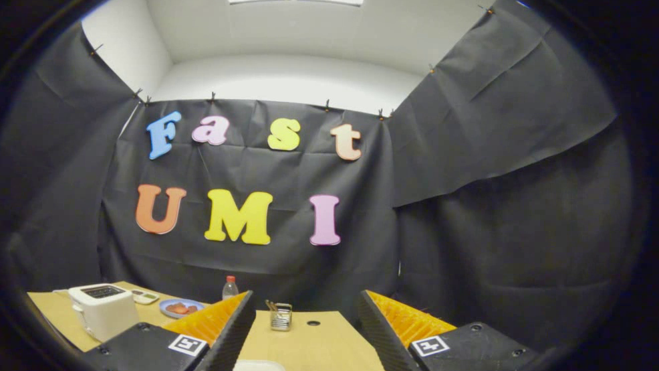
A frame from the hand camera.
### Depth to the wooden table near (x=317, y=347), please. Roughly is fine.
Roughly 48 cm

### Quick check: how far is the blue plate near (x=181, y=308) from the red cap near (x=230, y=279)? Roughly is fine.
Roughly 30 cm

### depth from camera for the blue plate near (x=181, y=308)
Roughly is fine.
Roughly 57 cm

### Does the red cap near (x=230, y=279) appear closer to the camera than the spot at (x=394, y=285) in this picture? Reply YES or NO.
YES

